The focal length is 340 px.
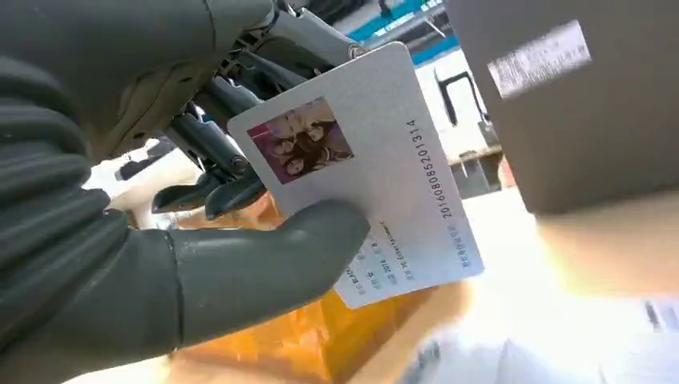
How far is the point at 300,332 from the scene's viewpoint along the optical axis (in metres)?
0.17

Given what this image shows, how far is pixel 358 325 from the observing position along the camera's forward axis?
175 millimetres

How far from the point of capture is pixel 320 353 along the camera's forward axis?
15.6 centimetres

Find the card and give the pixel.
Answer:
[364, 172]
